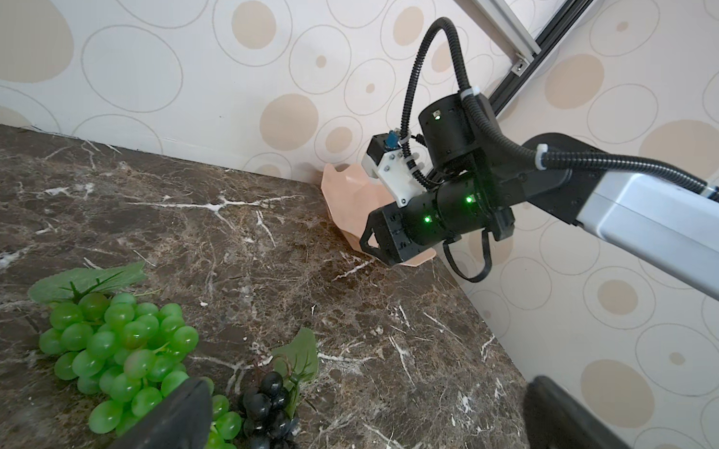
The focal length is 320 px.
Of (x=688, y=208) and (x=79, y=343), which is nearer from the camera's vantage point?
(x=688, y=208)

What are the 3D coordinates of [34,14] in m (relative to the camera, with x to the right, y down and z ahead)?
(-0.336, -0.204, 0.333)

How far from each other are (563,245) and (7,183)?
0.829 meters

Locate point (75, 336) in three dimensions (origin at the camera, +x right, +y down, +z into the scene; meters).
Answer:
(-0.211, 0.077, 0.246)

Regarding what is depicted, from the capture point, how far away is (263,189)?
0.553m

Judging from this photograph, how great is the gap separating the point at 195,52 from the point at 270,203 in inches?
8.84

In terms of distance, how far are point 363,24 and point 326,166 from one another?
232mm

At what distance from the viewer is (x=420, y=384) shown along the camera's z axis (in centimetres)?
45.7

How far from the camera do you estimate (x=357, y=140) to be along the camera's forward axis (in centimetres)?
66.1

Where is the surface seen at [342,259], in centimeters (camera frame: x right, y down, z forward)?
(-2.7, 5.4, 54.8)

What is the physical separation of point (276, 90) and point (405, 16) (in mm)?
239

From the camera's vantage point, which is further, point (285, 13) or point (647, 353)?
point (647, 353)

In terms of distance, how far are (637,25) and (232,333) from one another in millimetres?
823

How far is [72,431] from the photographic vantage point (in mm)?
240

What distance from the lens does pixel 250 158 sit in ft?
1.869

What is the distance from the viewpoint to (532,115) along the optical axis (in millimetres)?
698

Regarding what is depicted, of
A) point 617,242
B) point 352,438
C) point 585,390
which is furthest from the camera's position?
point 585,390

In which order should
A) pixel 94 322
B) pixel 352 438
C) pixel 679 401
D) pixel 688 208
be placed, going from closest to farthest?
pixel 688 208 < pixel 94 322 < pixel 352 438 < pixel 679 401

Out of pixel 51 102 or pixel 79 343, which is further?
pixel 51 102

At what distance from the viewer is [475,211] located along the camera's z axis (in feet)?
1.004

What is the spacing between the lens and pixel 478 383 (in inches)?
20.84

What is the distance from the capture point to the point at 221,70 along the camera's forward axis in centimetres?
45.1

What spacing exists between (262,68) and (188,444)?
0.485 metres
